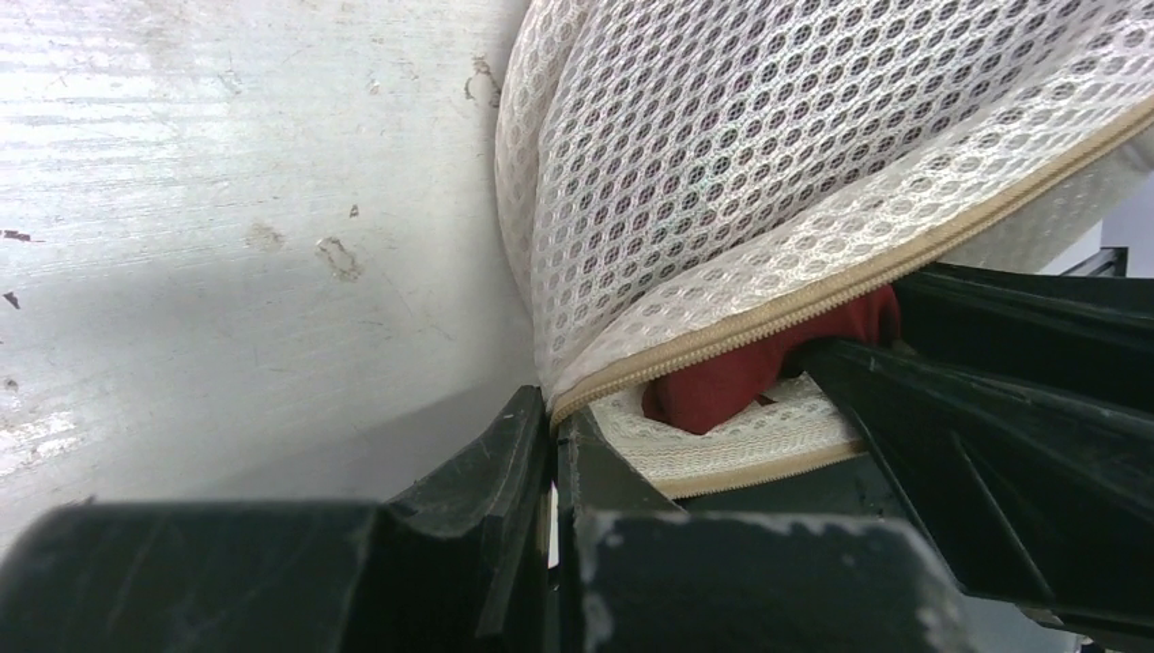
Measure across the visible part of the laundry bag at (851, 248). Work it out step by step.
Physical size ≈ 15.6 cm
Opposite edges: (505, 248), (1064, 248)
Size in pixels = 1064 - 505 = 559 px
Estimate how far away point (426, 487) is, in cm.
8.5
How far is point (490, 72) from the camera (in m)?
0.16
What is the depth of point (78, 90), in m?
0.11
